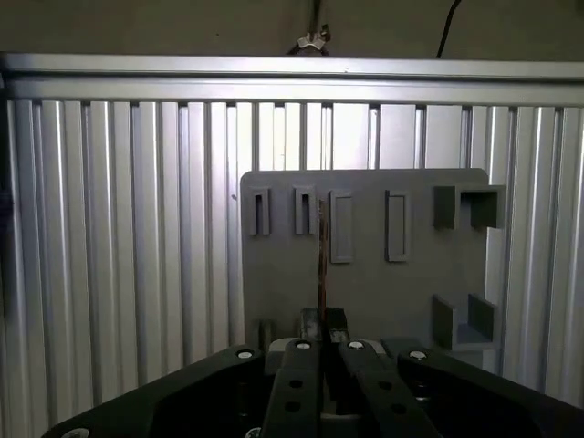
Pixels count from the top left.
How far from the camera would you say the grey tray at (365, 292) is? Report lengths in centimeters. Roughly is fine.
30
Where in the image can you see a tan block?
no tan block in this image
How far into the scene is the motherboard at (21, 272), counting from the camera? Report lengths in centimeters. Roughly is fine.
no motherboard in view
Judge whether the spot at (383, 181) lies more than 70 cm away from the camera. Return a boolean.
false
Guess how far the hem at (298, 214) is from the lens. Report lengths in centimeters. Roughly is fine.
not visible
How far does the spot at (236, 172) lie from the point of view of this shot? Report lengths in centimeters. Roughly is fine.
30
